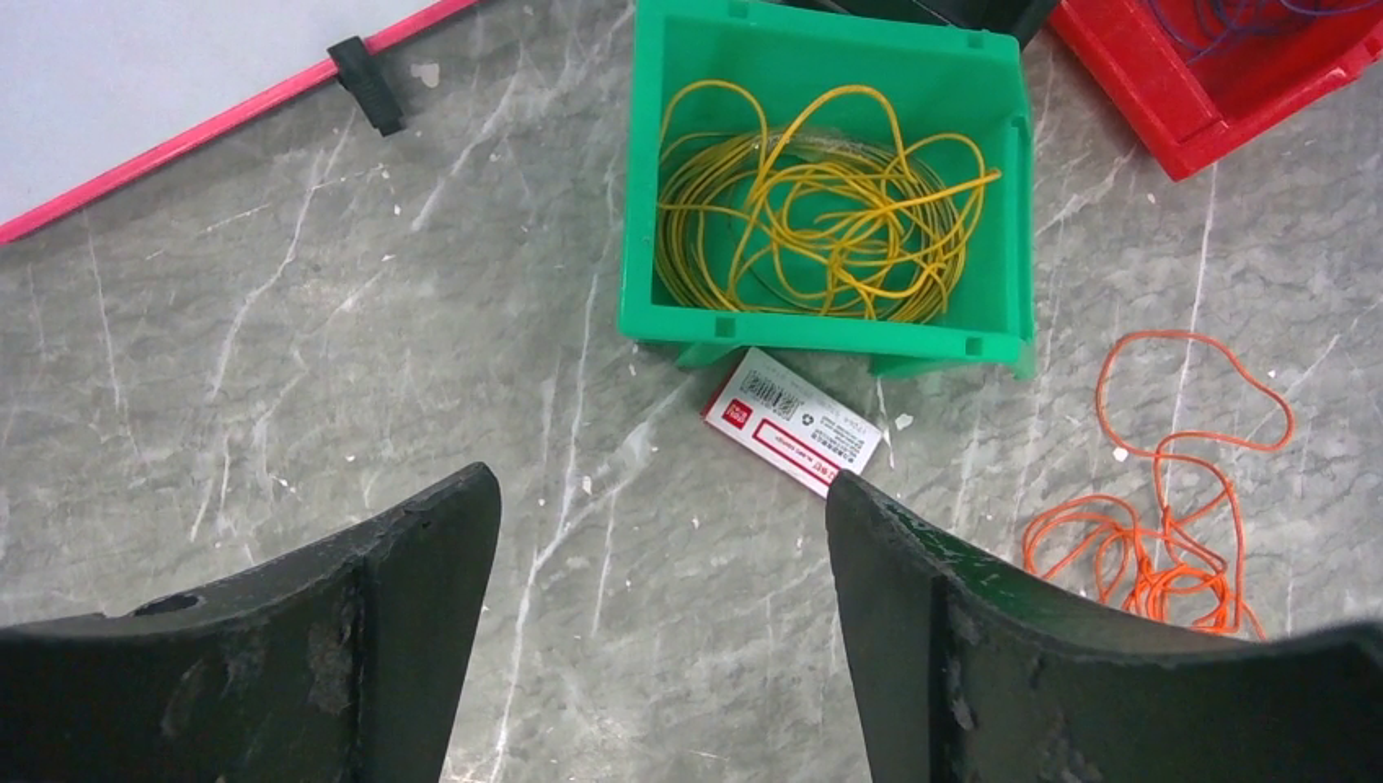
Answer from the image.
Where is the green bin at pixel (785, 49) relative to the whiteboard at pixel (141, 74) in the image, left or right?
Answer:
right
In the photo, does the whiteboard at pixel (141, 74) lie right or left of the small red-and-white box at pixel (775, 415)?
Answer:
left
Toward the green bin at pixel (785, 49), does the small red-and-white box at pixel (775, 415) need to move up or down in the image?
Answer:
up
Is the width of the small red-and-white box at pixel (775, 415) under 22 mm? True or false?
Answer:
false
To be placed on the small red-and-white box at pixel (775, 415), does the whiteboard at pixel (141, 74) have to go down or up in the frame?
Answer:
down
